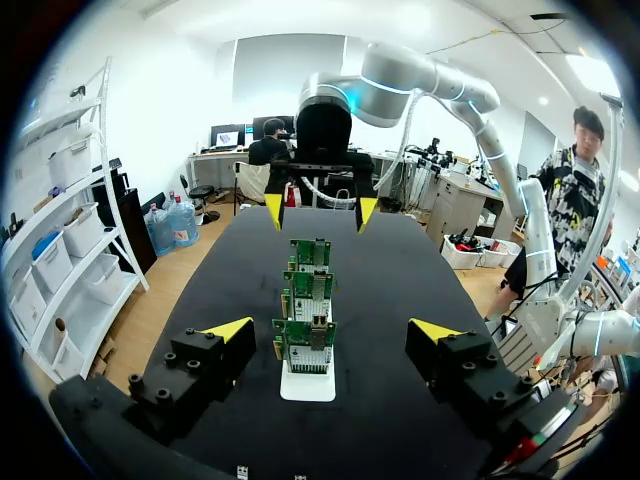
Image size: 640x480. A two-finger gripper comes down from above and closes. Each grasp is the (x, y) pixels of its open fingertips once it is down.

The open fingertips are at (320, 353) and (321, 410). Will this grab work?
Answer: No

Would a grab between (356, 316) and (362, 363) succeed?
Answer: No

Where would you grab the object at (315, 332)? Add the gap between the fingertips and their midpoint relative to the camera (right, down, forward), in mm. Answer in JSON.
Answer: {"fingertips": [[264, 333], [343, 342]], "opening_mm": 85, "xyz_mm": [-28, 100, 206]}

